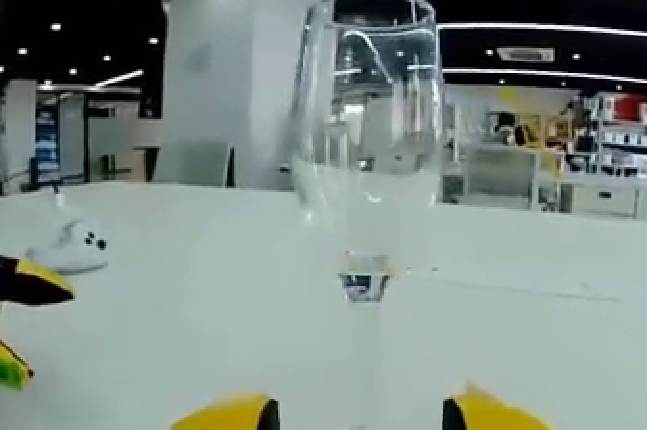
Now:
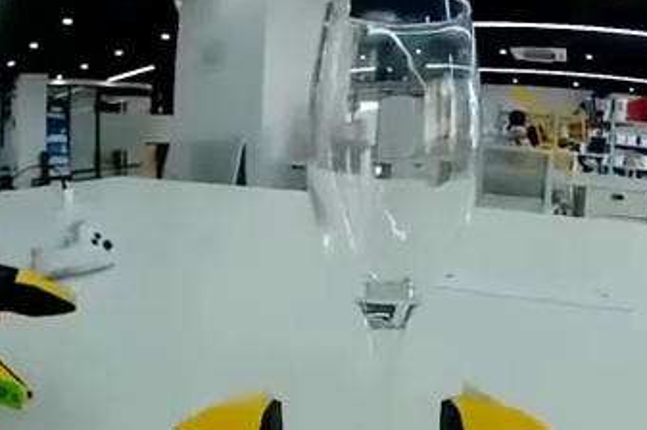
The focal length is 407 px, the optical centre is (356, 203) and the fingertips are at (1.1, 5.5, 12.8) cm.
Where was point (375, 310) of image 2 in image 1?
[352, 282]
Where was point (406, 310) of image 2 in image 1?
[381, 281]
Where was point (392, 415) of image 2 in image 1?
[377, 391]
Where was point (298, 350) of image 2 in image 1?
[288, 339]
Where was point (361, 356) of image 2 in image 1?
[345, 334]
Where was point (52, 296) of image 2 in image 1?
[51, 285]
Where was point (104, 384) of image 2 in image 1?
[102, 371]
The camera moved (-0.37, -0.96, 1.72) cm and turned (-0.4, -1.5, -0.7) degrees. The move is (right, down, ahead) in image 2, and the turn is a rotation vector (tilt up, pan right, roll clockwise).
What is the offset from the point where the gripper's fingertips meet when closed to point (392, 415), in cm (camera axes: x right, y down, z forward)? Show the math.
Match in image 1: (377, 391)
Lens distortion: too large to triangulate
Depth by eye ≈ 25.2 cm
Right of the camera ≈ 2.5 cm
Down from the camera ≈ 14.6 cm
Offset = (right, down, depth) − fingertips = (2.5, 14.6, 25.2) − (1.1, 5.5, 12.8) = (1.4, 9.1, 12.4) cm
Would the fingertips close on that exact spot? no
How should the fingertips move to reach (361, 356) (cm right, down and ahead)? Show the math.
Match in image 1: (345, 334)
Lens distortion: too large to triangulate
Depth by eye ≈ 33.5 cm
Right of the camera ≈ 0.5 cm
Down from the camera ≈ 13.2 cm
Offset = (right, down, depth) − fingertips = (0.5, 13.2, 33.5) − (1.1, 5.5, 12.8) = (-0.6, 7.7, 20.7) cm
Would the fingertips close on that exact spot? no
